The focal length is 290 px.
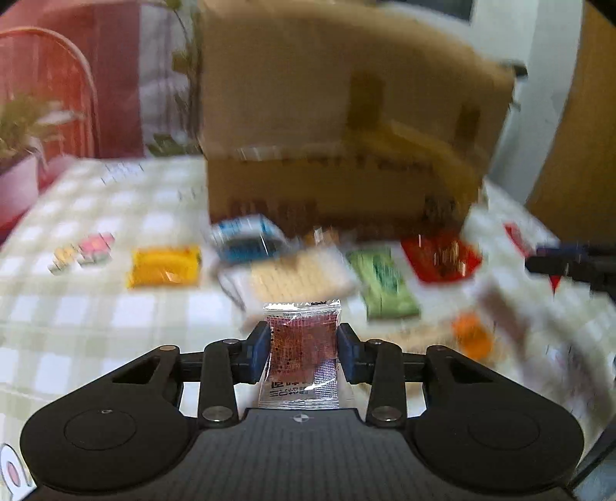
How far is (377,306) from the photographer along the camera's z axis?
0.750 ft

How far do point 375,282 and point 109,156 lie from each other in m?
0.576

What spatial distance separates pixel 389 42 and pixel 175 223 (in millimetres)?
265

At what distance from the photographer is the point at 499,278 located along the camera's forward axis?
27.2 cm

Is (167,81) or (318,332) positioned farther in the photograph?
(167,81)

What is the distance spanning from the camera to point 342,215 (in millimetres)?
274

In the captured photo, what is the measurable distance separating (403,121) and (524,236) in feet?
1.067

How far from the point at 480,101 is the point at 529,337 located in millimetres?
227

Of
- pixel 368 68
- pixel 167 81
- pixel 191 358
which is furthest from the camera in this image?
pixel 167 81

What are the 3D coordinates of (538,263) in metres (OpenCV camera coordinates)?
(0.194, 0.002, 0.178)

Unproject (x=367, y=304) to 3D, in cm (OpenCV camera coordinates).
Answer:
(5.4, 3.5, 23.1)

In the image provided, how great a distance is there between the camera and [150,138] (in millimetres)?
555

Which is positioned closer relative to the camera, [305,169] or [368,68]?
[368,68]

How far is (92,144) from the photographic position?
1.392 feet

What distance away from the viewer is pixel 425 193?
0.881 ft

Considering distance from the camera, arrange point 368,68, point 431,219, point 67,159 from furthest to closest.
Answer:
point 67,159, point 431,219, point 368,68

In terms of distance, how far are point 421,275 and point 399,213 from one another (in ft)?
0.219

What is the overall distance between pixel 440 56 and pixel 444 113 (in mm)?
52

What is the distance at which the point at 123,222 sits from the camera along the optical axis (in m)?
0.274

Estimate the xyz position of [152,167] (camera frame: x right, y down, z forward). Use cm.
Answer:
(-23.2, -14.6, 38.7)

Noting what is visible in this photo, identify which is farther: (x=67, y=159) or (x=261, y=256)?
(x=67, y=159)

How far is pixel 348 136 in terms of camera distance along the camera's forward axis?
0.710 ft

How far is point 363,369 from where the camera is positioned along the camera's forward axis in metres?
0.097
